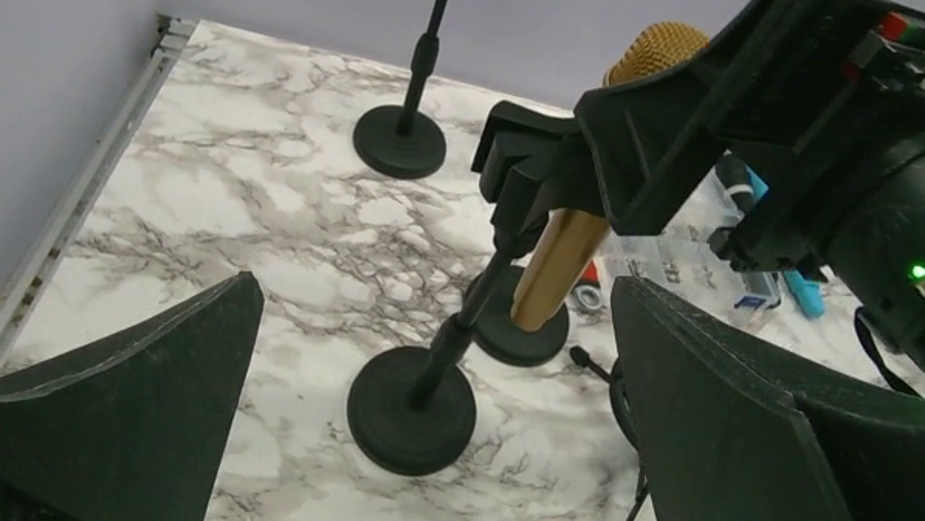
How far forward is the gold microphone, measured from the fingertips along where the gripper points? Round it. 5 inches in the pointing direction.
Is the gold microphone to the gripper's left or to its right? Going by the photo, right.
